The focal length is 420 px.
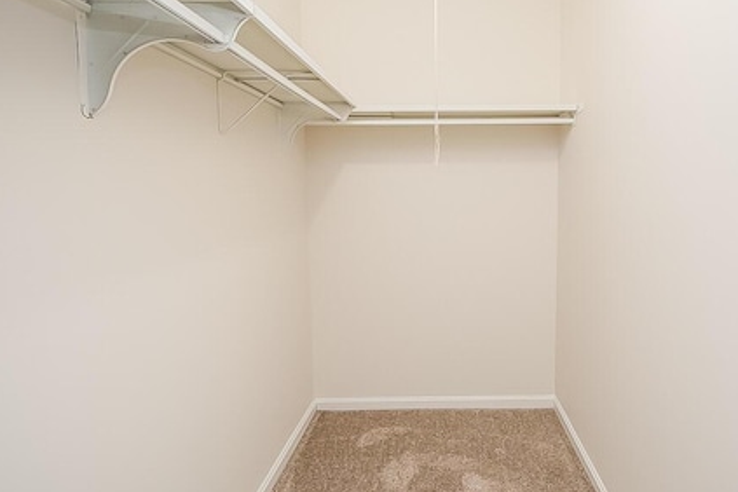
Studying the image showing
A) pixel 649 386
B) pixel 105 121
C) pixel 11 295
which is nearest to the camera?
pixel 11 295

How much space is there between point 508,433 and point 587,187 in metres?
1.52

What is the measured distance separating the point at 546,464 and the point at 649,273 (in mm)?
1326

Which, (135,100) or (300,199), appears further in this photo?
(300,199)

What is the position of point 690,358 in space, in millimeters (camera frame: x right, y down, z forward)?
(952, 332, 1111)

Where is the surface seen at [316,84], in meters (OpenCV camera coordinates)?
(-0.20, -0.70, 1.81)

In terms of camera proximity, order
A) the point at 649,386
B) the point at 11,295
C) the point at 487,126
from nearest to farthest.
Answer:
the point at 11,295 → the point at 649,386 → the point at 487,126

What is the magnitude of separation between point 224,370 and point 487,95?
2.07 metres

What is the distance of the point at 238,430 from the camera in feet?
6.21

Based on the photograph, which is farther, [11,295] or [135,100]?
[135,100]

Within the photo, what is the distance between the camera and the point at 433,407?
9.24 ft

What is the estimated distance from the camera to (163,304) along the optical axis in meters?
1.39

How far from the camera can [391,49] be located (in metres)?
2.56

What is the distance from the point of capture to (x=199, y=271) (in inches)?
61.6

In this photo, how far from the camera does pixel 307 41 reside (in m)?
2.66

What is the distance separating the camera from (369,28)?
101 inches

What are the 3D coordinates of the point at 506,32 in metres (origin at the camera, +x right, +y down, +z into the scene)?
(0.88, -1.34, 2.44)

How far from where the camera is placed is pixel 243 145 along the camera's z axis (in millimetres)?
1868

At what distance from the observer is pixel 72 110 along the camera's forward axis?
3.48 feet

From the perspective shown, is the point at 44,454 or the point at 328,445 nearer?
the point at 44,454

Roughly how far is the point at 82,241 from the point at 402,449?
6.34 ft

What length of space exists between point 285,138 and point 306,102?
38 cm

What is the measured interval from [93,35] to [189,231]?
0.61m
